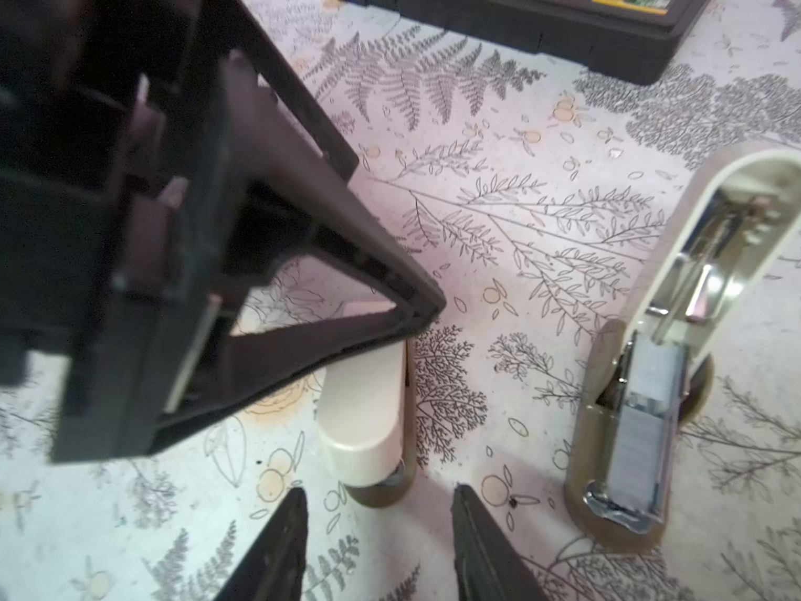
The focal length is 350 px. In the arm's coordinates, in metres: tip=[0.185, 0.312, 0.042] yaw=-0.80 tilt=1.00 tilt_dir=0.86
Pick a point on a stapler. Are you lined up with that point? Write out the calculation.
Stapler: pixel (748, 200)
Spot straight below the gripper: (390, 511)
Offset right in the picture ≈ 0.100 m
Offset up in the picture ≈ 0.061 m
Picture right, in the arm's axes = (cos(yaw), sin(yaw)) = (cos(-0.80), sin(-0.80)) = (0.697, -0.717)
Picture up, in the arm's axes = (-sin(yaw), cos(yaw)) = (0.717, 0.697)
Move = offset right × picture right + offset up × picture up = 0.100 × (0.697, -0.717) + 0.061 × (0.717, 0.697) = (0.113, -0.029) m
Target = tip + move = (0.185, 0.312) + (0.113, -0.029) = (0.298, 0.283) m
Distance to move = √(0.113² + (-0.029)²) = 0.117 m
Lined up (within 0.02 m)? 0.117 ≥ 0.02, so no
